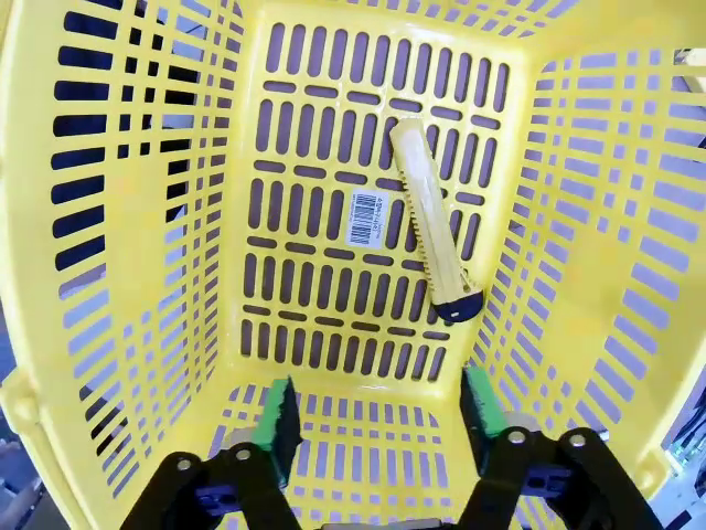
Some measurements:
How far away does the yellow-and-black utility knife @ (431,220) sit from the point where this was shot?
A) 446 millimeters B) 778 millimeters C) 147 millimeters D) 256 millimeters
D)

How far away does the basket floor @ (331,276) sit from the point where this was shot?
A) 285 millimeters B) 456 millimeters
A)

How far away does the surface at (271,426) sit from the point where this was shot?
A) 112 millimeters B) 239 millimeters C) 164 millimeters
A)

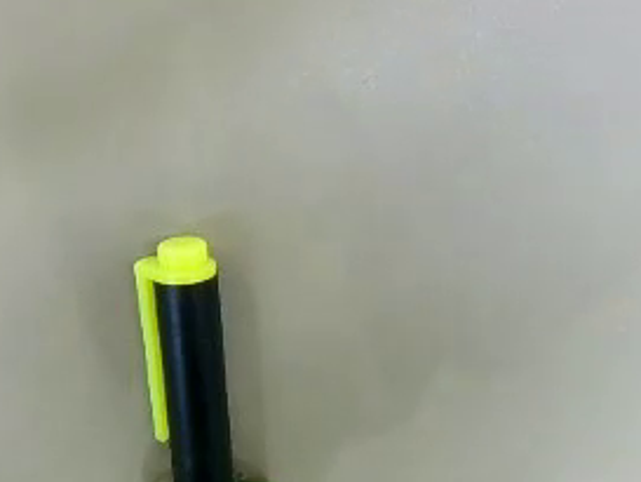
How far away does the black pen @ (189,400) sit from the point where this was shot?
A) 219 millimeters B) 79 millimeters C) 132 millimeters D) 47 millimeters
C)

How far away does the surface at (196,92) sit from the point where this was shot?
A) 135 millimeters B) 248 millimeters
A)

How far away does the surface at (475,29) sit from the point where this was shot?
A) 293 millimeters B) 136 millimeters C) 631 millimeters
B)

